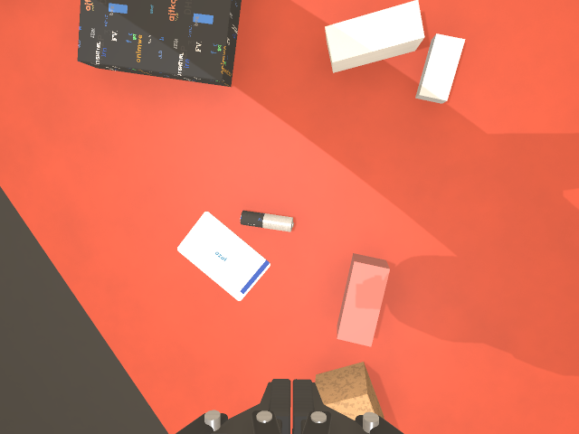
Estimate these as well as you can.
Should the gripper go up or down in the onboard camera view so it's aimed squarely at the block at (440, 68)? Up.
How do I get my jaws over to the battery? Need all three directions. Left by 2.4 centimetres, up by 3.0 centimetres and forward by 23.3 centimetres.
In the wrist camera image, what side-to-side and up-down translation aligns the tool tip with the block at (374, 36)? Right by 6.5 centimetres and up by 18.4 centimetres.
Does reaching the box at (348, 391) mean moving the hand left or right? Right.
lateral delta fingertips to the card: Left by 7.1 centimetres.
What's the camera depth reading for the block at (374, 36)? 29.8 centimetres.
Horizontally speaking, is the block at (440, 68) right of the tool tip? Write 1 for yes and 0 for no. 1
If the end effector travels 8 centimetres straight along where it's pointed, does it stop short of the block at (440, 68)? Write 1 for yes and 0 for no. 1
